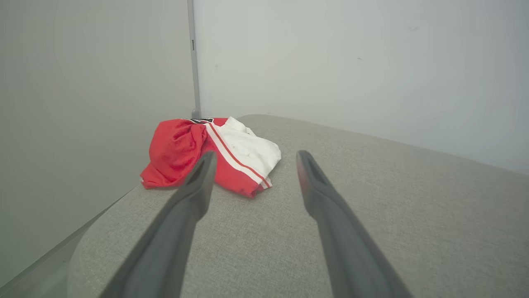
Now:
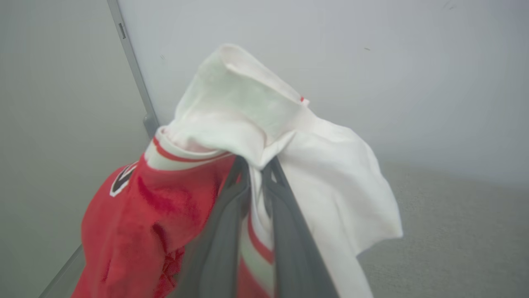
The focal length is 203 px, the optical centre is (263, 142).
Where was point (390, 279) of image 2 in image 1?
[359, 169]
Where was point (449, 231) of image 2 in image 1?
[409, 158]
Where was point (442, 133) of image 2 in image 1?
[417, 117]
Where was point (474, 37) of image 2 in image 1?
[425, 41]
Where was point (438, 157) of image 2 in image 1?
[418, 139]
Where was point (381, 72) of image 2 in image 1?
[363, 70]
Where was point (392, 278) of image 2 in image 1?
[361, 169]
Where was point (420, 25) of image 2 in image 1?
[386, 36]
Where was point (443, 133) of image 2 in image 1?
[418, 117]
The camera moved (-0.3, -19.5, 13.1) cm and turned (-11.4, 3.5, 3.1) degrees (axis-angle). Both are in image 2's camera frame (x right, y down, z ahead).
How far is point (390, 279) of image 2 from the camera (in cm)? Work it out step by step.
Same point in image 1: (359, 169)
Lens distortion: too large to triangulate
Estimated depth ≈ 23.1 cm
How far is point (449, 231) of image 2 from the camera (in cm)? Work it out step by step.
Same point in image 1: (409, 158)
Lens distortion: too large to triangulate
Estimated depth ≈ 28.0 cm
